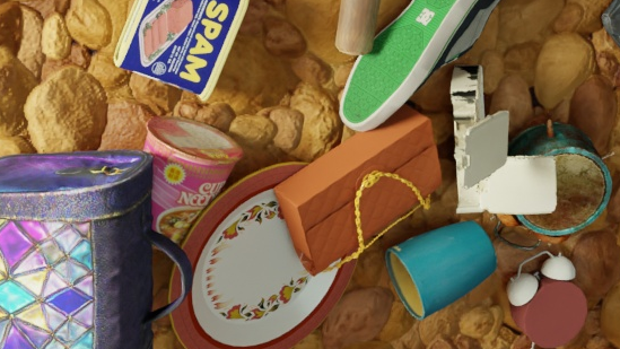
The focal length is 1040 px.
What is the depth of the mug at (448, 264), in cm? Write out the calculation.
Edges: (394, 289), (491, 240)
Physical size ~ 12.1 cm
Apparent size = sqrt((491 - 394)**2 + (289 - 240)**2) = 109 px
Depth = focal length * physical size / apparent size = 1040 * 12.1 / 109 = 115.4 cm
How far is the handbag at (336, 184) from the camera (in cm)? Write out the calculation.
Edges: (290, 235), (436, 142)
Physical size ~ 18.0 cm
Apparent size = sqrt((436 - 290)**2 + (235 - 142)**2) = 173 px
Depth = focal length * physical size / apparent size = 1040 * 18.0 / 173 = 108.2 cm
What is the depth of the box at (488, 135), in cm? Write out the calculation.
Edges: (479, 66), (479, 213)
Physical size ~ 15.1 cm
Apparent size = 213 - 66 = 147 px
Depth = focal length * physical size / apparent size = 1040 * 15.1 / 147 = 106.8 cm
